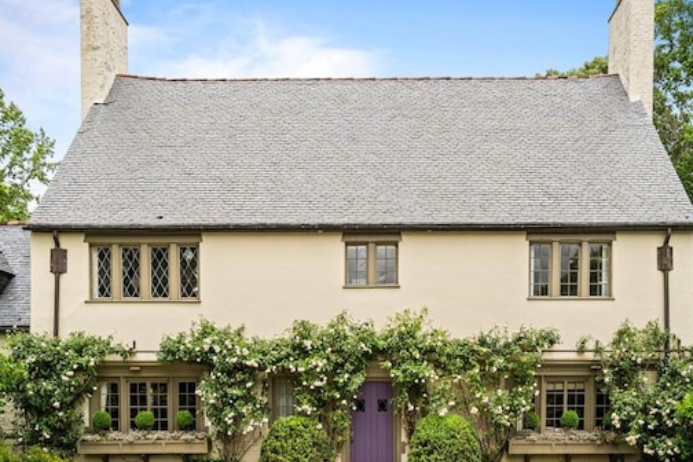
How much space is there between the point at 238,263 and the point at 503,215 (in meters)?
6.28

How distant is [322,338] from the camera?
12649 millimetres

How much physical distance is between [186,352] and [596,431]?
9.45 metres

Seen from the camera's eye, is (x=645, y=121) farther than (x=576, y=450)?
Yes

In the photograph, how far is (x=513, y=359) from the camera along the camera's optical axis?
1268cm

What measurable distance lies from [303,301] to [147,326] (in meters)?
3.61

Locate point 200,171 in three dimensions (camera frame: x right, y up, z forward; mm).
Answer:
(-3689, 1512, 14624)

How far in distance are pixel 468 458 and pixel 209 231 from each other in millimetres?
7585

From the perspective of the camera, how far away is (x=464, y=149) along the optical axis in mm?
14908

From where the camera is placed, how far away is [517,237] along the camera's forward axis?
43.1ft

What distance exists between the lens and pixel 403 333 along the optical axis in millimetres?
12640

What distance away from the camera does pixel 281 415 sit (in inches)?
531

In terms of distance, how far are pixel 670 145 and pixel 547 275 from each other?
17.0 meters

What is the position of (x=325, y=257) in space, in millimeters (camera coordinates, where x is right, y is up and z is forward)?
(-489, -624, 13376)

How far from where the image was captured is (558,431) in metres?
13.0

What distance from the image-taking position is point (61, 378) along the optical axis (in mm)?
12835

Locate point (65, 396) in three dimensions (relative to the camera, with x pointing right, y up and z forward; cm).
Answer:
(-614, -363, 1284)

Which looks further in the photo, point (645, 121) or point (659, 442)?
point (645, 121)

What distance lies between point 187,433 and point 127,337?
2601 mm

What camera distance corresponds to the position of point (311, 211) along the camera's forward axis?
532 inches
